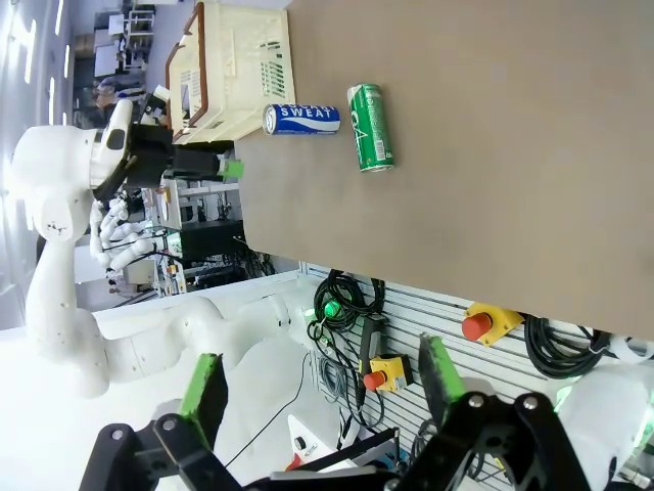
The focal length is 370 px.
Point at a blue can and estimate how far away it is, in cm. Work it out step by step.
Position in the image: (301, 117)
Endpoints: (301, 105), (301, 134)
Span in the image = 134 − 105 = 29 px
Physical span ≈ 5.0 cm
Distance = focal length × physical span ÷ span in the image = 370 × 5.0 ÷ 29 = 63.8 cm
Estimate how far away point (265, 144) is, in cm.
91.0
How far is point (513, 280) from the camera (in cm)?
41.8
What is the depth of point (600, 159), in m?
0.298
